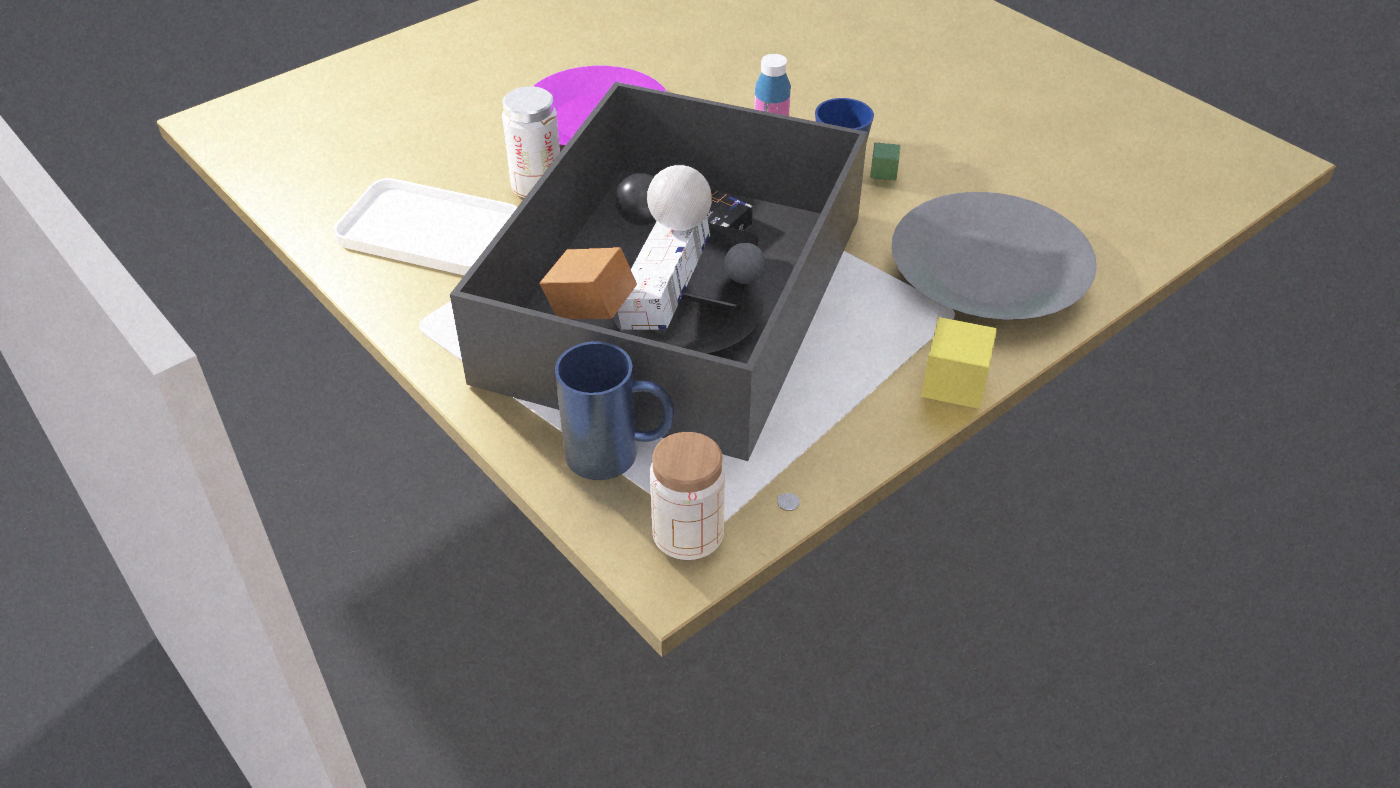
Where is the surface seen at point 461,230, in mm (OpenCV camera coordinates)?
(-275, -188, 1441)

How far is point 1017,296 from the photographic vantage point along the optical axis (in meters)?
1.36

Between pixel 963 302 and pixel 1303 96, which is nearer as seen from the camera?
pixel 963 302

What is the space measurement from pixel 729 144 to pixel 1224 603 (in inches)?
51.88

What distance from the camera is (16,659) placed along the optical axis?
2.10 metres

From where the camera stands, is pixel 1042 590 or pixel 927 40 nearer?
pixel 927 40

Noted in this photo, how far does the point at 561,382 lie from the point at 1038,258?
601 mm

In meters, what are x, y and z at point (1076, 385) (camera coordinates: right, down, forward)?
(0.768, -0.017, 2.554)

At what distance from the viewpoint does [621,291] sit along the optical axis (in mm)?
1198

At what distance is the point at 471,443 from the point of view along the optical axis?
47.72 inches

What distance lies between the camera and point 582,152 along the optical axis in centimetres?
138.4

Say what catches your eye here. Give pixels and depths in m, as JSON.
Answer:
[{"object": "coin", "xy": [788, 502], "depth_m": 1.156}, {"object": "block", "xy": [958, 362], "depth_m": 1.209}]

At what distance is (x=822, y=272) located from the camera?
132.0 cm

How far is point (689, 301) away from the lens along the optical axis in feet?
4.41

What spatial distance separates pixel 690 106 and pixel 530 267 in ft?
0.90

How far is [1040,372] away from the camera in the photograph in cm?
128.1

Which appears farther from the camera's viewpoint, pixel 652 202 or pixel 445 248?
pixel 445 248

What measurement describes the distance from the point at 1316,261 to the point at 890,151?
177.0 centimetres
